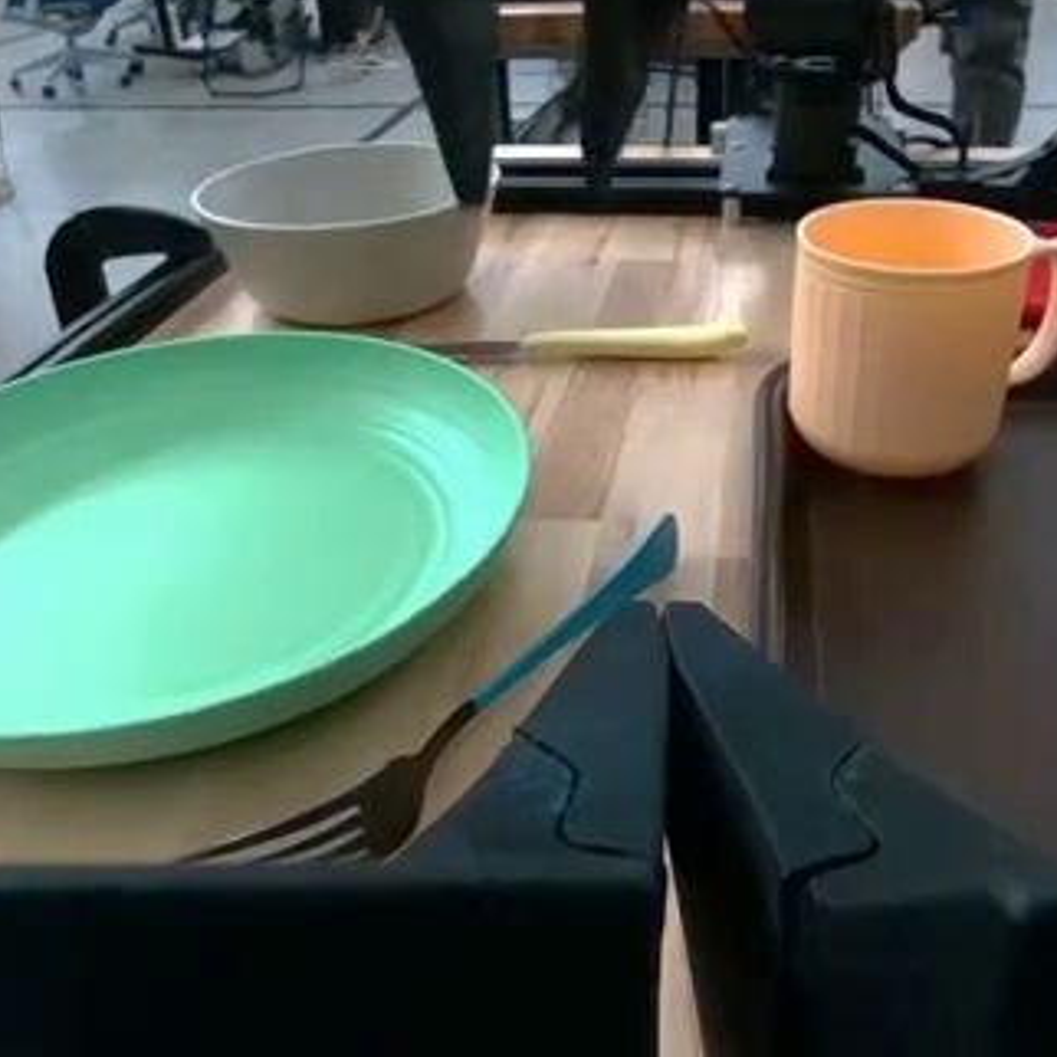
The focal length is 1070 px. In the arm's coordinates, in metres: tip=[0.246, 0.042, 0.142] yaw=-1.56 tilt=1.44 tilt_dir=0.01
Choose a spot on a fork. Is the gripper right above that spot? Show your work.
Fork: pixel (359, 825)
Where the gripper would land: below the image
Gap right in the image ≈ -0.075 m
Gap up in the image ≈ 0.114 m
Image right, in the arm's axes = (cos(yaw), sin(yaw)) = (cos(-1.56), sin(-1.56)) = (0.011, -1.000)
Image up, in the arm's axes = (-sin(yaw), cos(yaw)) = (1.000, 0.011)
Move = gap right * image right + gap up * image up = -0.075 * (0.011, -1.000) + 0.114 * (1.000, 0.011) = (0.113, 0.076) m
Target = tip + move = (0.246, 0.042) + (0.113, 0.076) = (0.359, 0.118) m
Length of the move = sqrt(0.113^2 + 0.076^2) = 0.136 m
Lined up (within 0.02 m)? 0.136 >= 0.02, so no
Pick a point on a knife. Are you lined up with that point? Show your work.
Knife: pixel (704, 339)
Where the gripper would land: below the image
Gap right in the image ≈ 0.046 m
Gap up in the image ≈ 0.409 m
Image right, in the arm's axes = (cos(yaw), sin(yaw)) = (cos(-1.56), sin(-1.56)) = (0.011, -1.000)
Image up, in the arm's axes = (-sin(yaw), cos(yaw)) = (1.000, 0.011)
Move = gap right * image right + gap up * image up = 0.046 * (0.011, -1.000) + 0.409 * (1.000, 0.011) = (0.410, -0.042) m
Target = tip + move = (0.246, 0.042) + (0.410, -0.042) = (0.656, 0.000) m
Length of the move = sqrt(0.410^2 + (-0.042)^2) = 0.412 m
Lined up (within 0.02 m)? 0.412 >= 0.02, so no
